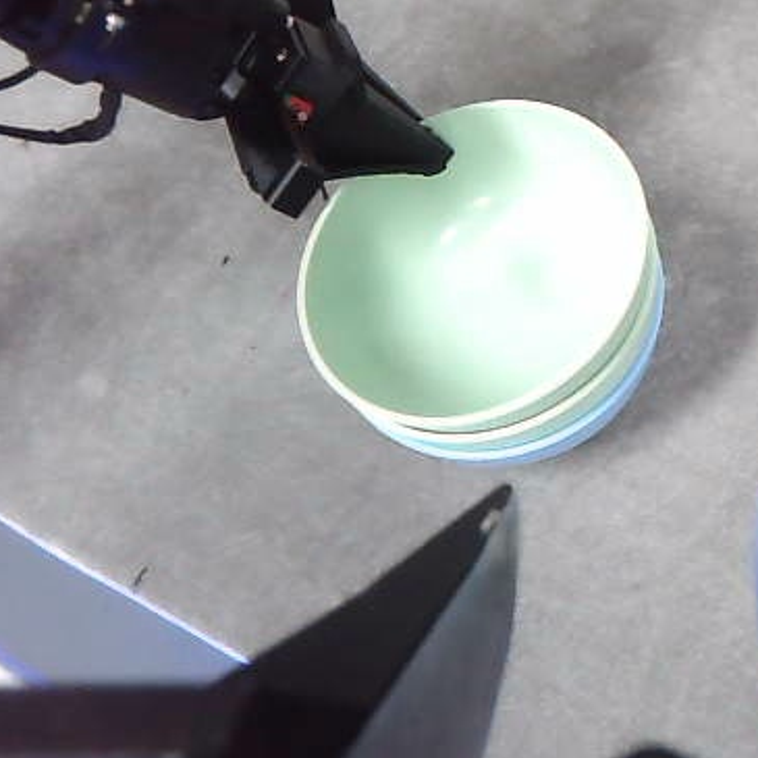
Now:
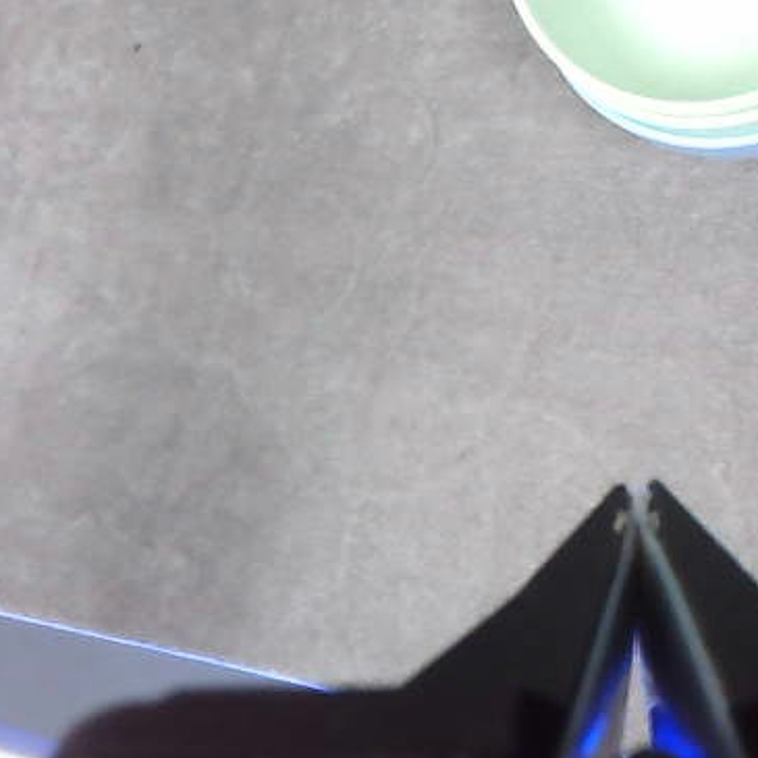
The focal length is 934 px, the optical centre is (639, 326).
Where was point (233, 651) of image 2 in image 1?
hidden
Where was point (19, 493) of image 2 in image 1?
[198, 491]
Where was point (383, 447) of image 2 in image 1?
[559, 555]
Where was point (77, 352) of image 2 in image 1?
[298, 380]
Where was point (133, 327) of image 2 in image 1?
hidden
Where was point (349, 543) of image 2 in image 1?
hidden
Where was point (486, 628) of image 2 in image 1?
on the gripper
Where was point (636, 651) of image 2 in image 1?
on the gripper
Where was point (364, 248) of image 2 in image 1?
hidden
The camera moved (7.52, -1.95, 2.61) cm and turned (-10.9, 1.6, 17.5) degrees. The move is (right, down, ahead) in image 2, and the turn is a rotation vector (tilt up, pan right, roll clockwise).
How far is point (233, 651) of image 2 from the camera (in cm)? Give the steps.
Same point in image 1: hidden, so can't triangulate
Depth ≈ 36.4 cm
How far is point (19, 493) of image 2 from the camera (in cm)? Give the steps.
Same point in image 1: (198, 491)
Lens distortion: small
Corrected for the turn = (198, 491) rotated by (10.9, -1.6, -17.5) degrees = (222, 442)
Disparity in x = 222 − 19 = 203 px
Pixels from centre = 222 − 639 = -417 px
Depth = (focal length × move right − pixels from centre × move ahead) ÷ disparity = (934 × 7.52 − (-417) × 2.61) ÷ 203 = (7023.68 − (-1088.37)) ÷ 203 = 8112.05 ÷ 203 = 40.0 cm
